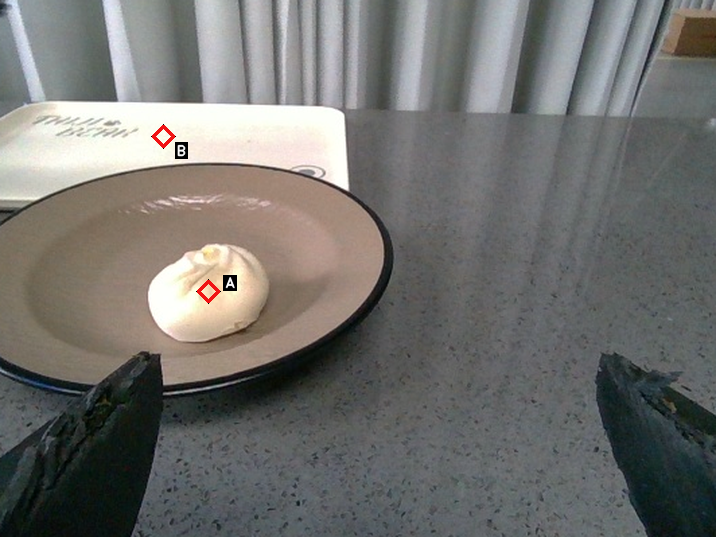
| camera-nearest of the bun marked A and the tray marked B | The bun. |
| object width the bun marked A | 59 mm. |
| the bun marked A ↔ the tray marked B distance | 391 mm. |
